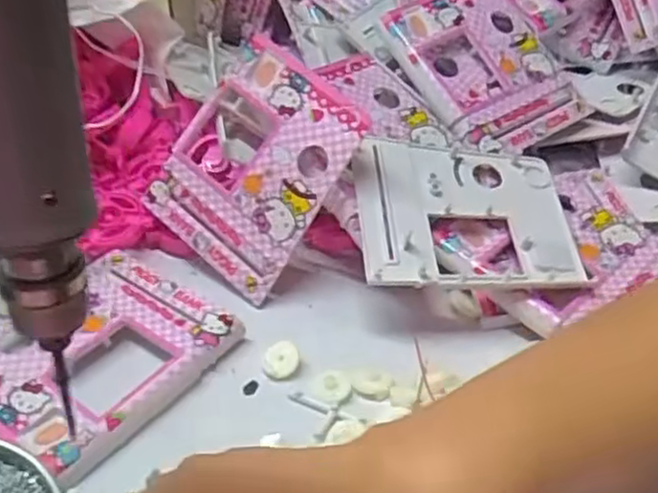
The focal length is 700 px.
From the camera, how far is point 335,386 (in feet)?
1.32

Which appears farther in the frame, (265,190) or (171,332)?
(265,190)

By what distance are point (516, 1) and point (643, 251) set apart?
235 millimetres

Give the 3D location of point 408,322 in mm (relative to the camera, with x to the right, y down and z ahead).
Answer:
(51, 49, 455)

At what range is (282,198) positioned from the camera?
17.79 inches

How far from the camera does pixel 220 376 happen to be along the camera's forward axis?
0.41 m

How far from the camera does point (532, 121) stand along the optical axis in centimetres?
53.4

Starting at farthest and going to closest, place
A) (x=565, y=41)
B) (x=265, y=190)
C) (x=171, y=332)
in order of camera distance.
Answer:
(x=565, y=41) > (x=265, y=190) > (x=171, y=332)

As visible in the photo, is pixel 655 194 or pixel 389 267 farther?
pixel 655 194

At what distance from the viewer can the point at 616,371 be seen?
10.49 inches

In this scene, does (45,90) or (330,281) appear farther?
(330,281)

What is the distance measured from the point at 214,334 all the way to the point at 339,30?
0.865ft

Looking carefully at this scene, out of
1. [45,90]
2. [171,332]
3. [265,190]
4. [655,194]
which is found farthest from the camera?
[655,194]

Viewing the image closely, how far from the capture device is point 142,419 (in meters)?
0.37

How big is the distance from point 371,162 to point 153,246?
0.559ft

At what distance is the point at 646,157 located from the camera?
1.707ft

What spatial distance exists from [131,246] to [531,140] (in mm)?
303

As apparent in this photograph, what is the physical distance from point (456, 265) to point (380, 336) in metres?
0.07

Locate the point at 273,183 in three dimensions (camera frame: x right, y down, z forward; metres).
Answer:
(-0.036, -0.041, 0.455)

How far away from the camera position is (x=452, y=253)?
0.46 meters

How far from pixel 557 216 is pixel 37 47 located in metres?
0.39

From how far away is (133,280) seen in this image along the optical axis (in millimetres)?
455

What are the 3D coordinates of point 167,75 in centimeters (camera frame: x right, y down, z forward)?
(-12.8, -13.6, 55.6)
